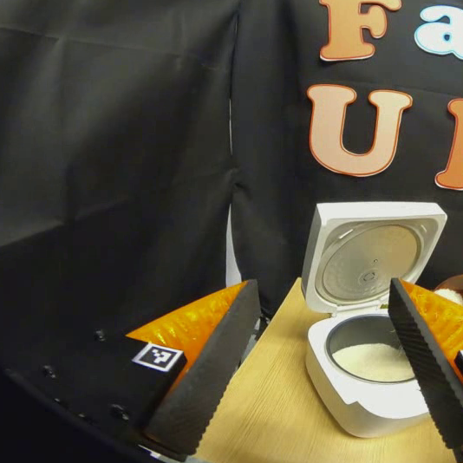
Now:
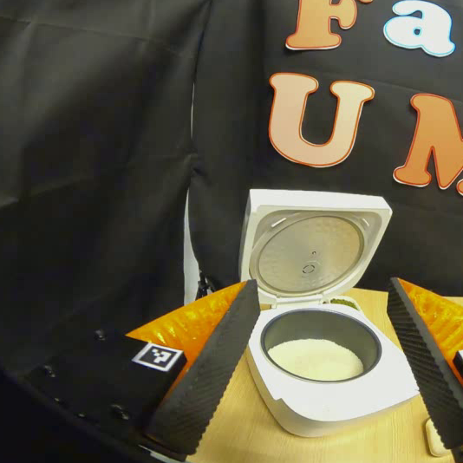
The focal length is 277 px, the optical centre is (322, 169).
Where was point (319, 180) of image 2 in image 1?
[362, 190]
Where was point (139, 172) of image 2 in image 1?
[182, 189]
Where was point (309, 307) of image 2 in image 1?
[367, 313]
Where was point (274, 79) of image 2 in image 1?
[311, 91]
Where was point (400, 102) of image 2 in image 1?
[437, 108]
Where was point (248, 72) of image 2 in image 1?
[283, 85]
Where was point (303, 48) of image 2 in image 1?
[338, 58]
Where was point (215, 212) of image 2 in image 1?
[257, 226]
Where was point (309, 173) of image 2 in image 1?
[353, 183]
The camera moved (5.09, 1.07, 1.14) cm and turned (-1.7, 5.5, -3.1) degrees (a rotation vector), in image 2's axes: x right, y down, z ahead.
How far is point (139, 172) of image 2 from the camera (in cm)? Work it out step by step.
In image 1: (182, 189)
Lens distortion: too large to triangulate
Estimated depth: about 61.7 cm
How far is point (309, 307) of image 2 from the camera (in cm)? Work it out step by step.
In image 1: (367, 313)
Lens distortion: too large to triangulate
Estimated depth: about 42.7 cm
